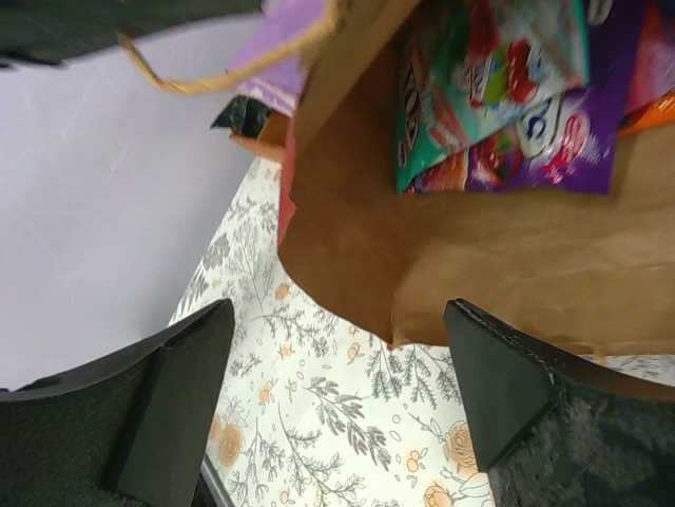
Estimate how far from the lens the purple packet at pixel (x=548, y=148) is. The distance between the lens and the purple packet at pixel (x=548, y=148) is 9.4 in.
depth from camera for the spot at (x=443, y=52) The camera is separated from the spot at (x=443, y=52) by 10.6 in.
am i right that the spot at (x=632, y=226) is further from camera than the spot at (x=59, y=259)
Reply YES or NO. NO
